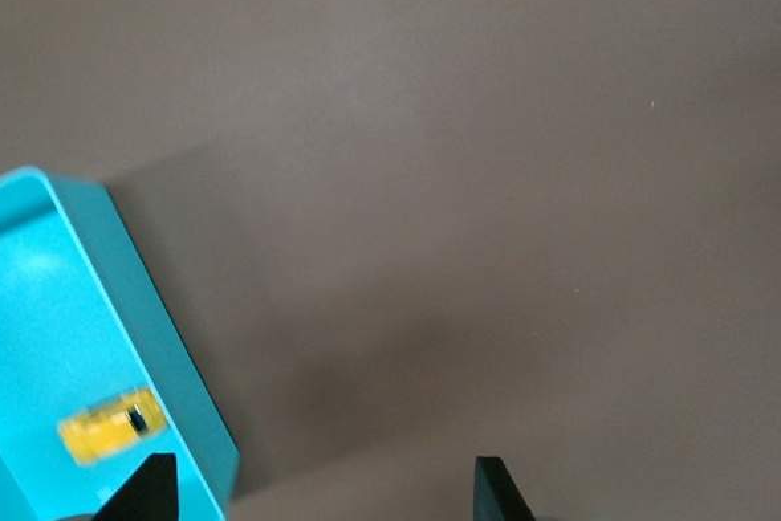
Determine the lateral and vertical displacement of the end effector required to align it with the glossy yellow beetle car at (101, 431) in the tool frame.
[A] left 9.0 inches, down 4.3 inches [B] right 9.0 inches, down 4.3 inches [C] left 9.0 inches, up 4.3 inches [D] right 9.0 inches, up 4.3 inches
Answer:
A
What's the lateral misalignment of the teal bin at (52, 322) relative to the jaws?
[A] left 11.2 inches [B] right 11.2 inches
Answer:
A
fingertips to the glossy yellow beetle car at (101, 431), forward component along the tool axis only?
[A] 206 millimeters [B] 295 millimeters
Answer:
B
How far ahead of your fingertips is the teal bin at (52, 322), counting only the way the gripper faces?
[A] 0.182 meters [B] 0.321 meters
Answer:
B
